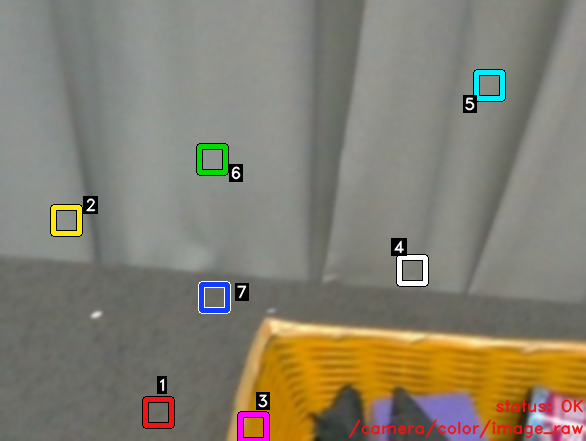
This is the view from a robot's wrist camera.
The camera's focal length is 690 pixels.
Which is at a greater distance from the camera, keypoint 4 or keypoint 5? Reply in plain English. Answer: Keypoint 4 lies farther out.
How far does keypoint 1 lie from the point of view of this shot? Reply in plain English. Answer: 17.9 inches or so.
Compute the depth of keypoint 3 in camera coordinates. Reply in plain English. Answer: The depth is 14.8 inches.
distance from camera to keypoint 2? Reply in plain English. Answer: Somewhere near 22.6 inches.
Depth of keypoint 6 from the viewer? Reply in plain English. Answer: 21.0 inches, roughly.
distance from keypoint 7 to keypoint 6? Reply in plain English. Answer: Around 4.5 inches, point to point.
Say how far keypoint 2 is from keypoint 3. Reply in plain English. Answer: That's roughly 11.1 inches.
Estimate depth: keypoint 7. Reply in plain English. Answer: I'd say 22.2 inches.
